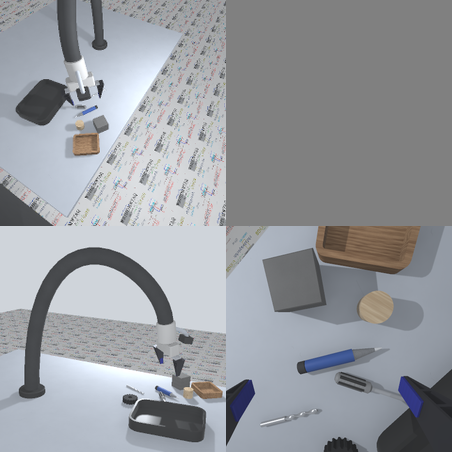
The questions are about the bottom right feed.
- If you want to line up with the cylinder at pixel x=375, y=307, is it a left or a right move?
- Pretty sure it's right.
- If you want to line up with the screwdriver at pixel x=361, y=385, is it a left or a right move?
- Pretty sure it's right.
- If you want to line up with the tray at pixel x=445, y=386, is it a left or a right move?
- Pretty sure it's right.
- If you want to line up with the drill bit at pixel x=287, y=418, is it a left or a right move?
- Pretty sure it's left.
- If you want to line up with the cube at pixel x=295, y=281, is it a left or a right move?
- Pretty sure it's left.
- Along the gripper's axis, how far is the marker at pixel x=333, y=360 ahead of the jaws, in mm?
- 73mm in the pointing direction.
